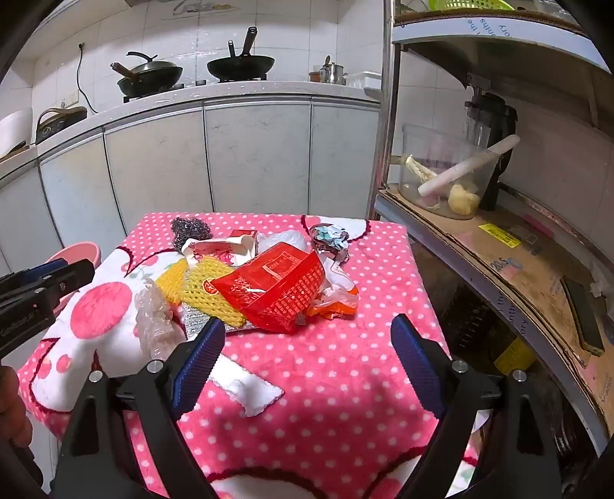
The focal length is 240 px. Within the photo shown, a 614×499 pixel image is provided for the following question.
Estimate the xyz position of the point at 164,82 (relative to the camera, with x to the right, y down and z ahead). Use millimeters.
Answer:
(-623, -739, 675)

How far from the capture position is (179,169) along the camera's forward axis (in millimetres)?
719

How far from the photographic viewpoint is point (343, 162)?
0.95 m

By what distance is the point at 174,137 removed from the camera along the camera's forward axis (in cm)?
64.9

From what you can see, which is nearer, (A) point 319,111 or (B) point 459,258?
(B) point 459,258

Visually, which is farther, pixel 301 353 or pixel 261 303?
pixel 301 353

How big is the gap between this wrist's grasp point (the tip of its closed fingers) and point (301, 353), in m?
0.10

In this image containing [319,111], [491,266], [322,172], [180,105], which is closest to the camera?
[491,266]

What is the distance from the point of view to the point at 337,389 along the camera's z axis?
0.18 metres

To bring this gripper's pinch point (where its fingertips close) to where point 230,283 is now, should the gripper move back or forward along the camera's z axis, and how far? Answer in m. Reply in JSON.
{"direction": "forward", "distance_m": 0.063}

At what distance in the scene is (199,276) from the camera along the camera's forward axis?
0.736ft

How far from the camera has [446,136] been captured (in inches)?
14.67

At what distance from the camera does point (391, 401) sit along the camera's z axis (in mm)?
166

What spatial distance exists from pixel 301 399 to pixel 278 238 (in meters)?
0.18

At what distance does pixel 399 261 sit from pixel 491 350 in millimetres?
474

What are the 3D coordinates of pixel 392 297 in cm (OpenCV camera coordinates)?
(10.3, 5.4, 27.3)

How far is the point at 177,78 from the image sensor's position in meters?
0.74

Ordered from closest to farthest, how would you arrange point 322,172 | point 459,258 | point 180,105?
1. point 459,258
2. point 180,105
3. point 322,172

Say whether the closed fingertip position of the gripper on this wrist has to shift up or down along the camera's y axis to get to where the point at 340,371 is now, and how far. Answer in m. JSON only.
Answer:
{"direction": "down", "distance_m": 0.071}

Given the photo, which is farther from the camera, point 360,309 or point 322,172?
point 322,172

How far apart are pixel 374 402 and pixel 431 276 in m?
0.49

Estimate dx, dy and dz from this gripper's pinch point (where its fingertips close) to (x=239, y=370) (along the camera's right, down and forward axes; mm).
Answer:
(-59, 64, 49)

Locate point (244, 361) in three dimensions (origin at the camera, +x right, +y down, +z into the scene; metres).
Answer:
(-0.060, 0.101, 0.201)

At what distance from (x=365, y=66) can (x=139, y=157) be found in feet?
3.63

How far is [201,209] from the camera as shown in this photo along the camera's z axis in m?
0.84

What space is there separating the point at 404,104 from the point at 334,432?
1.06 meters

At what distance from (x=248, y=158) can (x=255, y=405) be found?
0.82 meters
